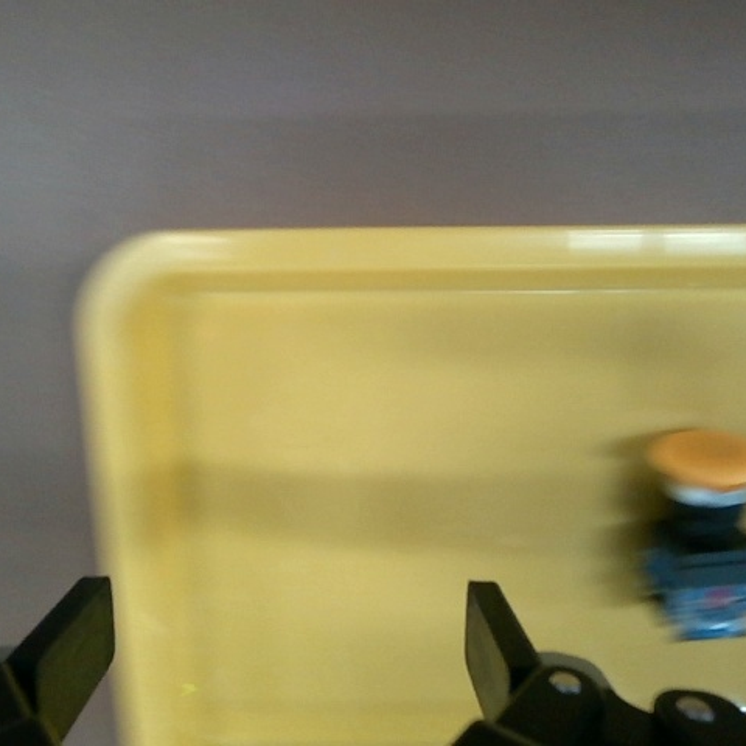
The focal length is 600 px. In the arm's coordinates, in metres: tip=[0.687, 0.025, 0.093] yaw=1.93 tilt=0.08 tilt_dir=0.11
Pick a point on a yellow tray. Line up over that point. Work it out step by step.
Yellow tray: pixel (347, 423)
Spot straight below the gripper: (311, 473)
Gap right in the image ≈ 0.016 m
Gap up in the image ≈ 0.022 m
Image right, in the arm's axes = (cos(yaw), sin(yaw)) = (cos(1.93), sin(1.93)) = (-0.352, 0.936)
Image up, in the arm's axes = (-sin(yaw), cos(yaw)) = (-0.936, -0.352)
Move = gap right × image right + gap up × image up = 0.016 × (-0.352, 0.936) + 0.022 × (-0.936, -0.352) = (-0.026, 0.007) m
New position = tip + move = (0.687, 0.025) + (-0.026, 0.007) = (0.661, 0.032) m
Distance to move = √((-0.026)² + 0.007²) = 0.027 m
Lined up to begin with (within 0.02 m)? 0.027 ≥ 0.02, so no
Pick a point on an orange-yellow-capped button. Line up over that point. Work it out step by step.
Orange-yellow-capped button: pixel (715, 459)
Spot straight below the gripper: (311, 473)
Gap right in the image ≈ 0.159 m
Gap up in the image ≈ 0.011 m
Image right, in the arm's axes = (cos(yaw), sin(yaw)) = (cos(1.93), sin(1.93)) = (-0.352, 0.936)
Image up, in the arm's axes = (-sin(yaw), cos(yaw)) = (-0.936, -0.352)
Move = gap right × image right + gap up × image up = 0.159 × (-0.352, 0.936) + 0.011 × (-0.936, -0.352) = (-0.066, 0.145) m
New position = tip + move = (0.687, 0.025) + (-0.066, 0.145) = (0.621, 0.170) m
Distance to move = √((-0.066)² + 0.145²) = 0.159 m
Lined up to begin with (within 0.02 m)? 0.159 ≥ 0.02, so no
